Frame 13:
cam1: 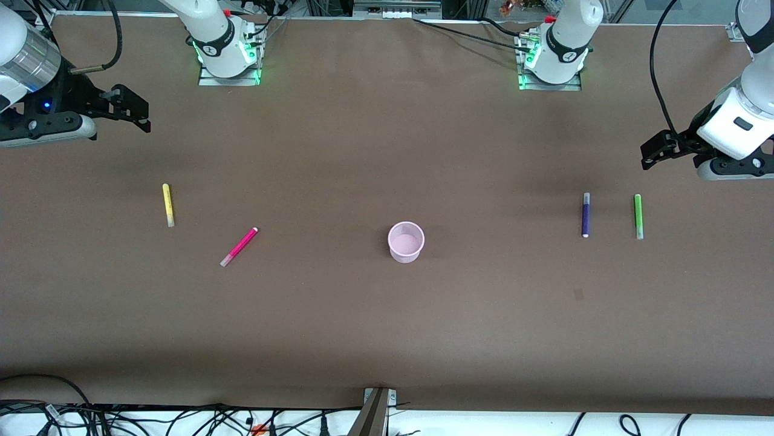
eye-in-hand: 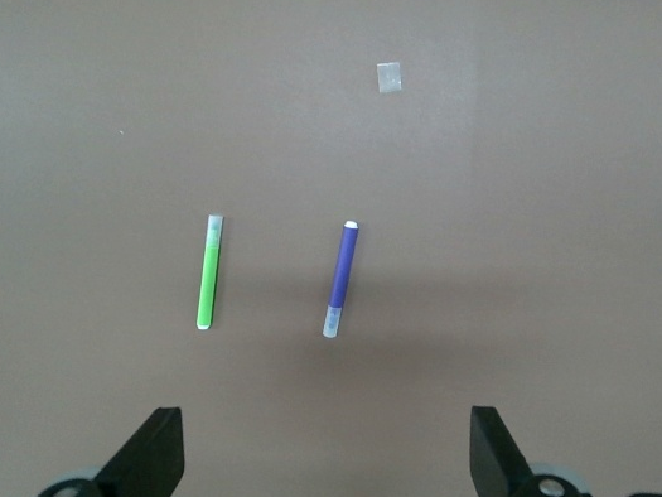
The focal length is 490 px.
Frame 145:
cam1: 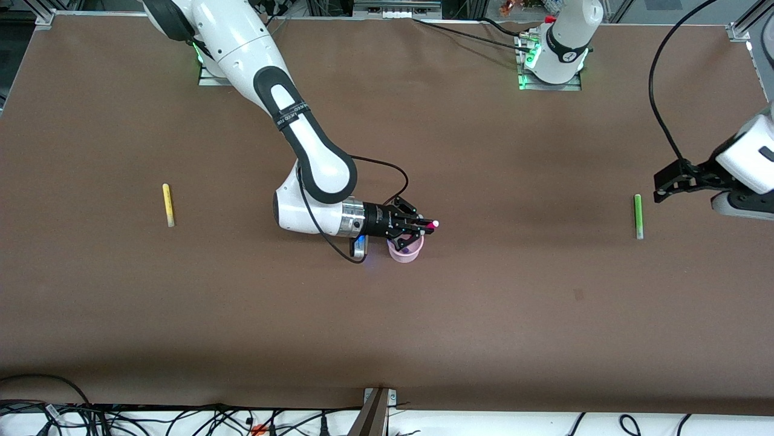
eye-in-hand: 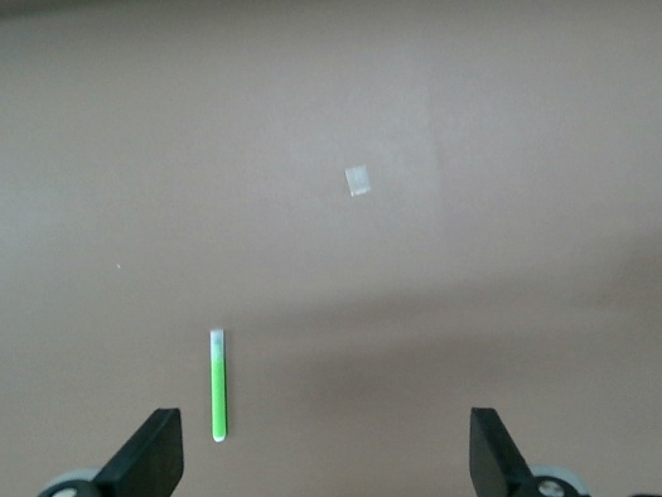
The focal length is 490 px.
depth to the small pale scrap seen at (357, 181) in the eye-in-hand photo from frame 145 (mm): 562
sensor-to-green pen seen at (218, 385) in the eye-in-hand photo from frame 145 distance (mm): 593
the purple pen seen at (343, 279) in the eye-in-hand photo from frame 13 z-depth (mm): 544
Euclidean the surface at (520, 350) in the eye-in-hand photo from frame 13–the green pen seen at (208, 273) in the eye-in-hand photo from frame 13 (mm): 360
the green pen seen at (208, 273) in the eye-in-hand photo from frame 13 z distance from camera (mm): 561
